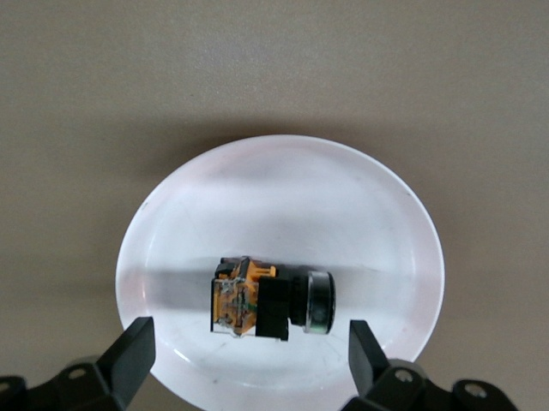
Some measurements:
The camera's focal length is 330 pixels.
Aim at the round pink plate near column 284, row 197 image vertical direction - Up.
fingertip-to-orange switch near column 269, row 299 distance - 0.018 meters.
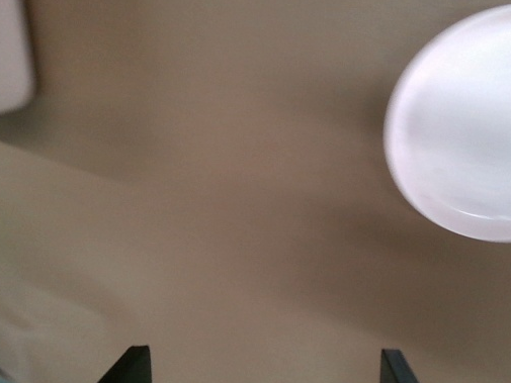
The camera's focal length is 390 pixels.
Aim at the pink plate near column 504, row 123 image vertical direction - Up.
